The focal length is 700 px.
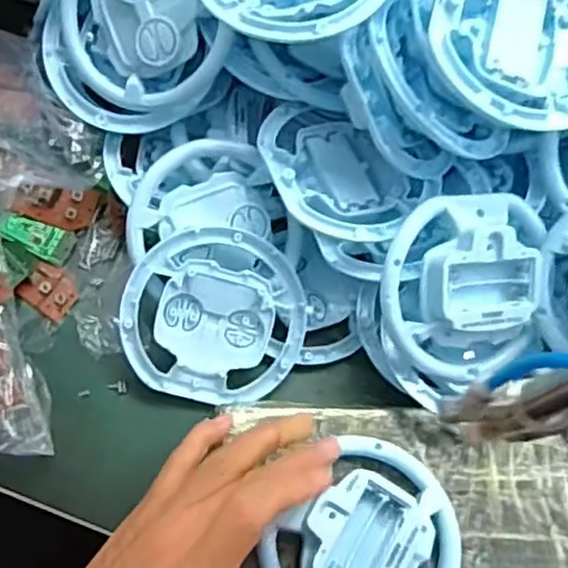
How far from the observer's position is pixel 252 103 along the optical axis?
44.4 cm

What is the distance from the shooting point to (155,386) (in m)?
0.397

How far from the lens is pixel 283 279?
0.410m

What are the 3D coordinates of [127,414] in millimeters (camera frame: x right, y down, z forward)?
(-93, 77, 405)

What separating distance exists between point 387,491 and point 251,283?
0.443ft

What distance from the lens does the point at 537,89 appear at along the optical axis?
1.175ft

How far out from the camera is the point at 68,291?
0.422 meters

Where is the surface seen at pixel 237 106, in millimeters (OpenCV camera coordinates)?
(-30, -111, 440)

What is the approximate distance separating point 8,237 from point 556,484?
34.9 cm

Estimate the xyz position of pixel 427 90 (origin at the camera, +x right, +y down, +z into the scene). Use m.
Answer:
(0.075, -0.103, 0.387)

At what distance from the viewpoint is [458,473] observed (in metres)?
0.396

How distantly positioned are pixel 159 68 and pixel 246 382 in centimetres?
19.0

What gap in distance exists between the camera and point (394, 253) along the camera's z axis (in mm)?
371

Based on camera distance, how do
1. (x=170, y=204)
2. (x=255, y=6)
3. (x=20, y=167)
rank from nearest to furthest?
(x=20, y=167) → (x=255, y=6) → (x=170, y=204)

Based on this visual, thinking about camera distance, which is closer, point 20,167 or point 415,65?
point 20,167

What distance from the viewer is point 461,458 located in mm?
399

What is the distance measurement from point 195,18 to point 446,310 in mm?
213

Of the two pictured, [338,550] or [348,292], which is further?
[348,292]

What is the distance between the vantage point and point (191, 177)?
1.395ft

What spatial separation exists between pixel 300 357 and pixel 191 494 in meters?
0.122

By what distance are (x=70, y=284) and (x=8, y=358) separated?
0.065m

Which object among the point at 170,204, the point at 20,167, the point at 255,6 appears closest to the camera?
the point at 20,167

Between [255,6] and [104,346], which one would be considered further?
[104,346]
